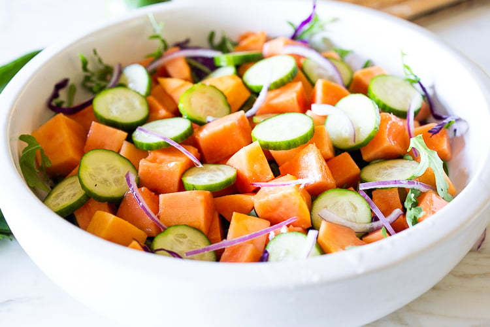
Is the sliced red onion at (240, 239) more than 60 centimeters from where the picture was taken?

no

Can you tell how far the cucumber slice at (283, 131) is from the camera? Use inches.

~16.0 inches

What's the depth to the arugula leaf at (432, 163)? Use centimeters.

~39.5 centimeters

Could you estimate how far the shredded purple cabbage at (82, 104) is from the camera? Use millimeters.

~462 millimeters

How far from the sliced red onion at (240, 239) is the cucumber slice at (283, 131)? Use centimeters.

~7.0 centimeters

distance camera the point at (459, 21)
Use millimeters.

~602 millimeters

